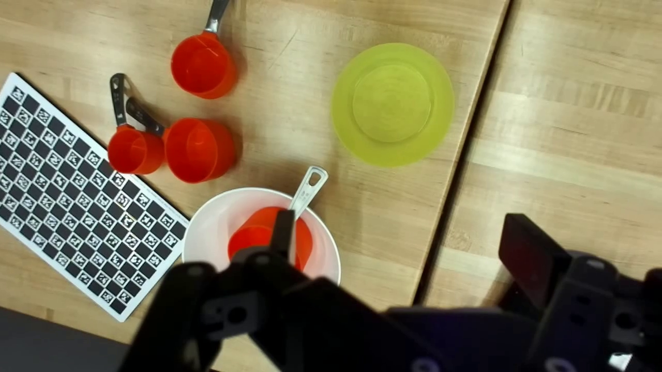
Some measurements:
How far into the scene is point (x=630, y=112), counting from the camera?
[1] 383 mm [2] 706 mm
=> [1]
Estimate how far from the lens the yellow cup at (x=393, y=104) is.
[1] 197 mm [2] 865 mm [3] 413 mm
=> [3]
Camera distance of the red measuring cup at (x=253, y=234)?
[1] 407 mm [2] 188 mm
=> [1]
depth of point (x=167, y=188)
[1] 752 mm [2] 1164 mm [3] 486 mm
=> [3]
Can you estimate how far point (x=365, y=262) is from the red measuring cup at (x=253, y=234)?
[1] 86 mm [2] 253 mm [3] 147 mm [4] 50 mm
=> [3]
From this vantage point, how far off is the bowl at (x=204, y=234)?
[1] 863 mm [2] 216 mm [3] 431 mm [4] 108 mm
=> [3]
